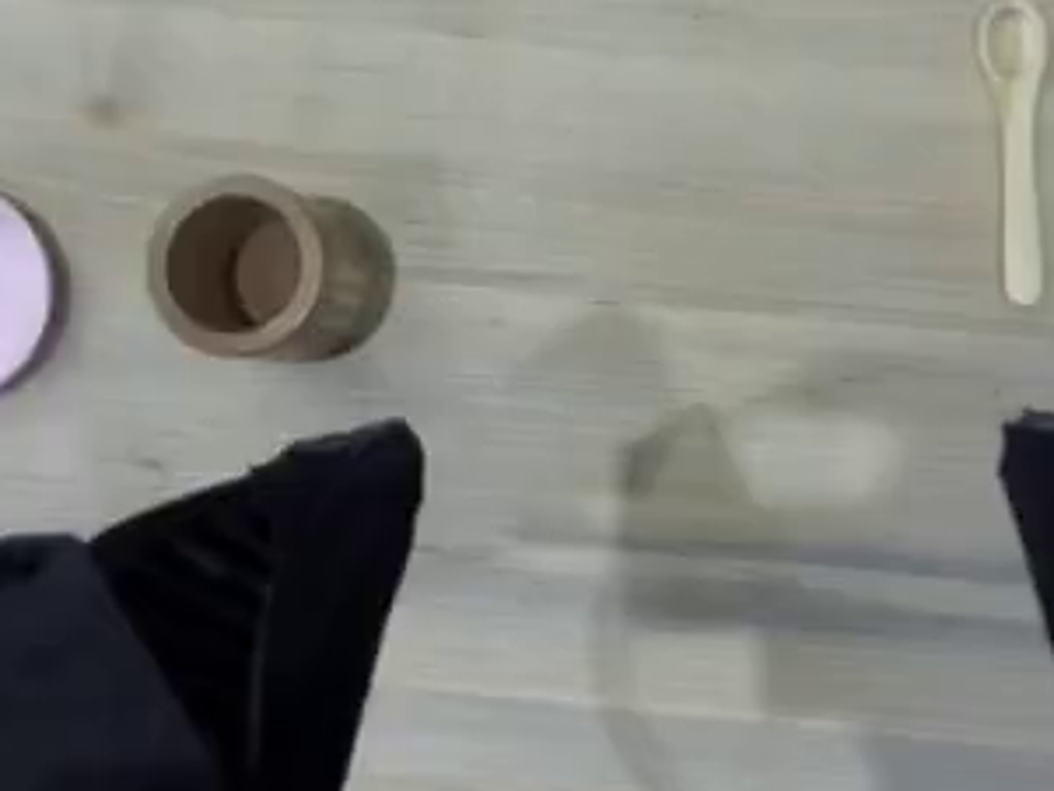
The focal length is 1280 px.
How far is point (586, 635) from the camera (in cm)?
45.9
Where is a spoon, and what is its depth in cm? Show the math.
Position in the image: (1017, 40)
Edge pixels: (1013, 1), (1013, 302)
Apparent span = 302 - 1 = 301 px
True span ≈ 11.1 cm
Distance from the camera = focal length · true span / apparent span = 1280 · 11.1 / 301 = 47.2 cm
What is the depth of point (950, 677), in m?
0.457
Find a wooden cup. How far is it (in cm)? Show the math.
Position in the image: (271, 257)
Edge pixels: (148, 260), (392, 276)
Apparent span = √((392 - 148)² + (276 - 260)²) = 245 px
True span ≈ 8.0 cm
Distance from the camera = focal length · true span / apparent span = 1280 · 8.0 / 245 = 41.8 cm
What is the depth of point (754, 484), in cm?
46.1
